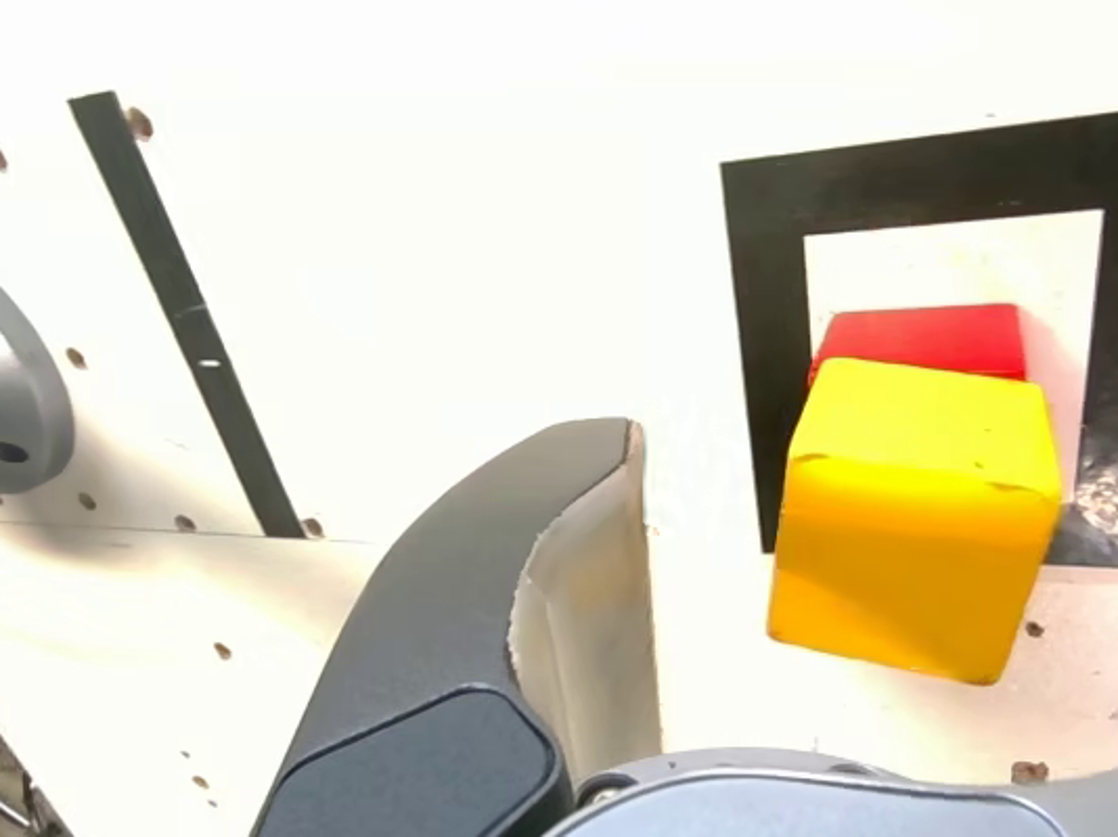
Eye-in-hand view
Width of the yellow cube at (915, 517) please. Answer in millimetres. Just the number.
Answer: 39
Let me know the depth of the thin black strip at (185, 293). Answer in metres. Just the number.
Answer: 0.259
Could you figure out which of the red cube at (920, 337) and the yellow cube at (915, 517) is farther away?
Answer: red cube
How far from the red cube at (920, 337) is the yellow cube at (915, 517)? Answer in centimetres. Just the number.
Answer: 6.4
